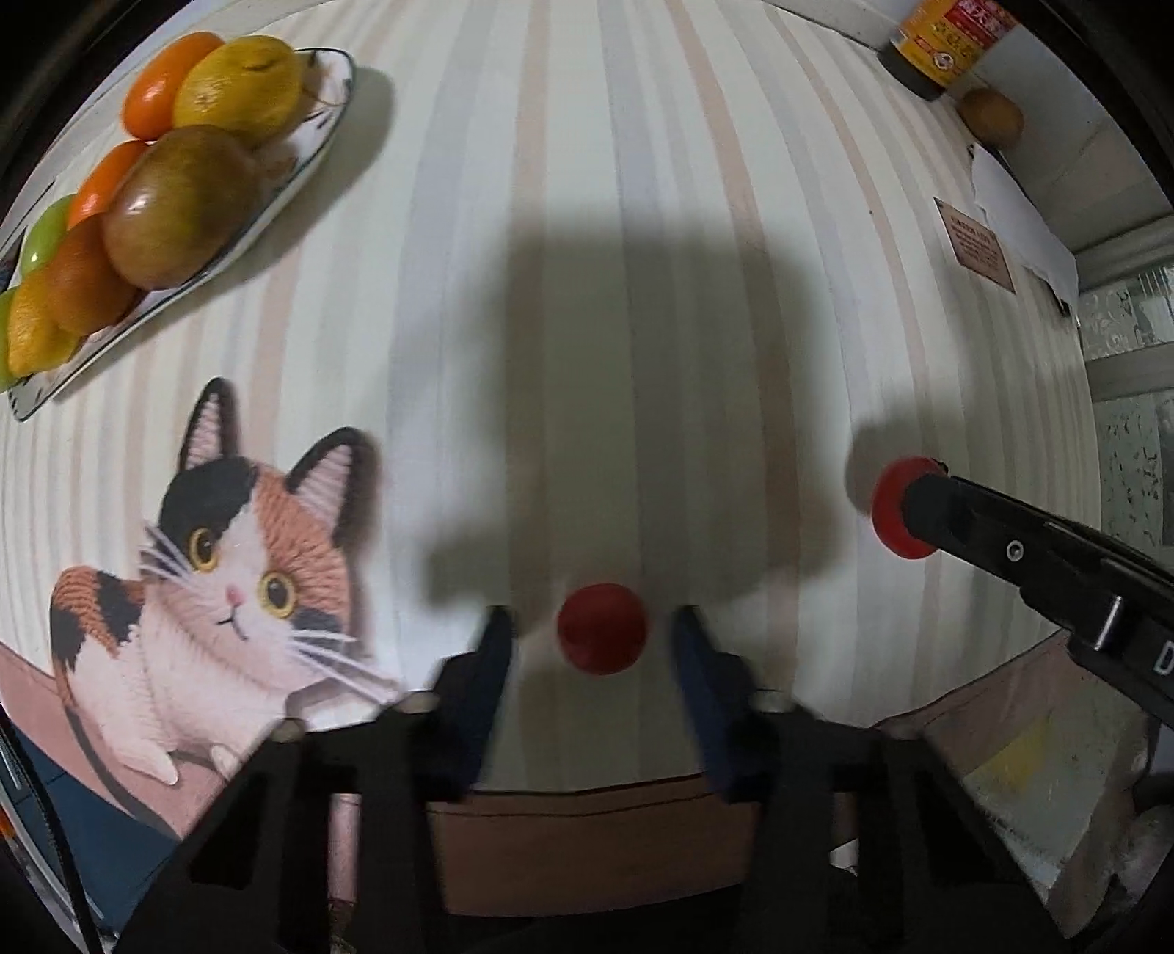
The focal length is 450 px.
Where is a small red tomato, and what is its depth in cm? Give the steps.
Pixel: (602, 627)
Edges: (598, 583), (607, 675)
Span in pixels = √((607 - 598)² + (675 - 583)²) = 92 px
True span ≈ 2.6 cm
Distance = focal length × true span / span in pixels = 450 × 2.6 / 92 = 12.7 cm
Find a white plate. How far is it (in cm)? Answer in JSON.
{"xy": [293, 175], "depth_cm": 9.8}
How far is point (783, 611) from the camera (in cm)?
14.6
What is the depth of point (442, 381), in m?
0.134
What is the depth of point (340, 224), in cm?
12.9
